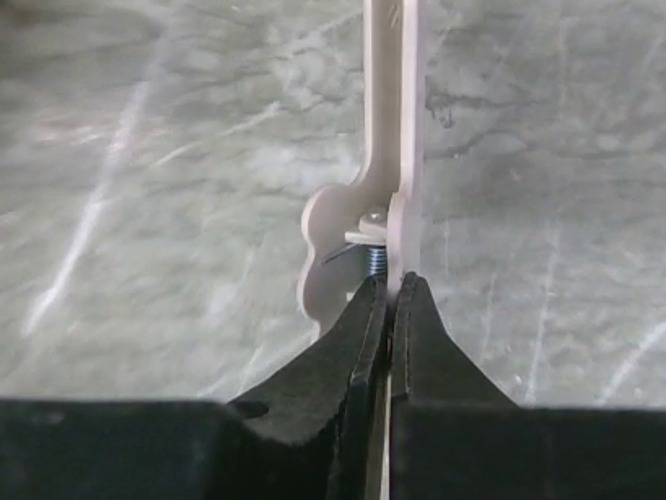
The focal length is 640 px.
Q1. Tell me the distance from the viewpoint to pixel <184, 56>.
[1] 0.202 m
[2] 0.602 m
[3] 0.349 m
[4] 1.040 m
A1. [1]

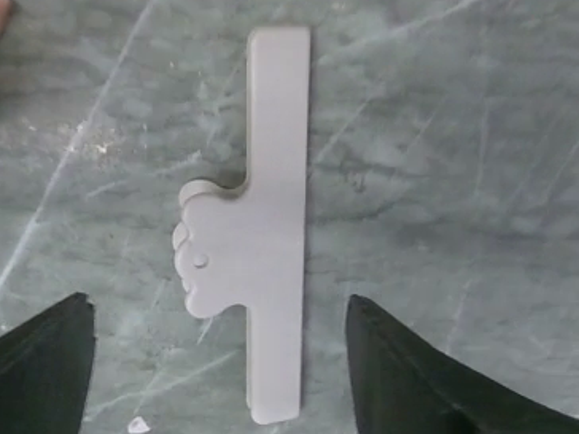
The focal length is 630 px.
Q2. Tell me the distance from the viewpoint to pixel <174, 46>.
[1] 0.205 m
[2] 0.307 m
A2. [1]

